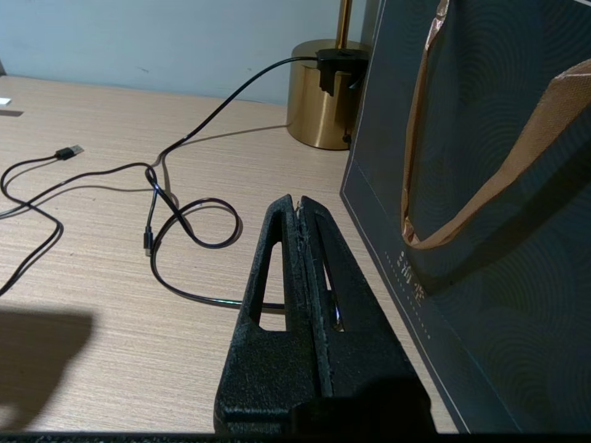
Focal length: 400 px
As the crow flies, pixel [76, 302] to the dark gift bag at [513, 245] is 33.2 centimeters.
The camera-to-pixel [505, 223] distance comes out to 23.3 centimeters.
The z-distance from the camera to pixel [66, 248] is 37.3 centimeters.
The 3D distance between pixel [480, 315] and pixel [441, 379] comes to 7.5 centimeters.
